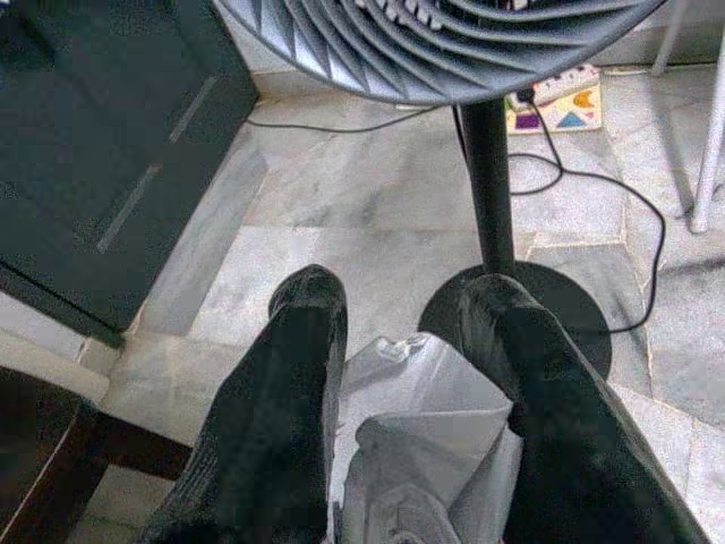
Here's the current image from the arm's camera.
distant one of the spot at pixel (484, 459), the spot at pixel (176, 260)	spot at pixel (176, 260)
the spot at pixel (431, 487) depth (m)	0.067
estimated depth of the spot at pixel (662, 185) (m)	0.780
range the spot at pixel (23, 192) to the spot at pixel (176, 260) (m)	0.327
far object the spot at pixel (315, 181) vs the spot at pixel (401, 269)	spot at pixel (315, 181)
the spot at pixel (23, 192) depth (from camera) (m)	0.793
